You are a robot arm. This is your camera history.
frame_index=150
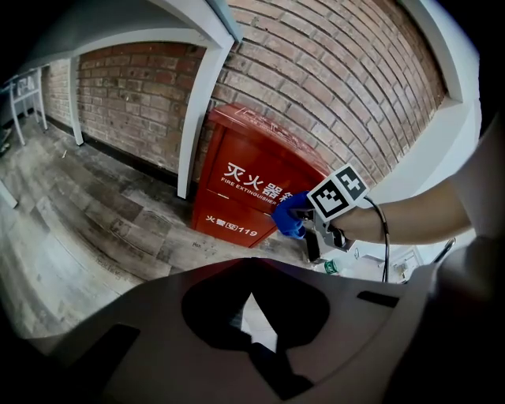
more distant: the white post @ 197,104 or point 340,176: The white post @ 197,104.
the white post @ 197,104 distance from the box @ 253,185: 330 mm.
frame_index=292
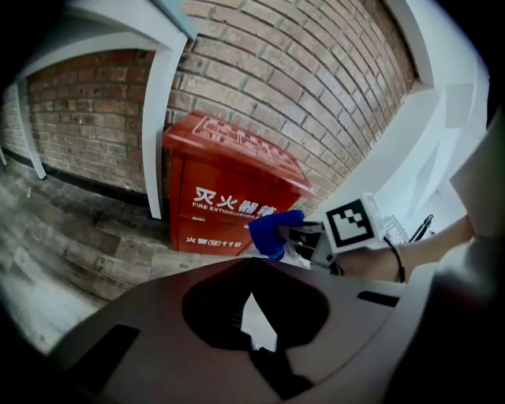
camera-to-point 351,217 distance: 124 mm.
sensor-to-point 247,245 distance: 520 mm.
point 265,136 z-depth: 409 mm.
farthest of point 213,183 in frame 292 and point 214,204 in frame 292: Point 214,204 in frame 292.
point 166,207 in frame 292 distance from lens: 554 mm.
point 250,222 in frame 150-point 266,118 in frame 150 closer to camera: Point 266,118 in frame 150.
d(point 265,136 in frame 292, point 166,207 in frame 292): 588 mm.
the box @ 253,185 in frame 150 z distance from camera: 327 mm.
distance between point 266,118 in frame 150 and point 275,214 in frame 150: 304 mm.
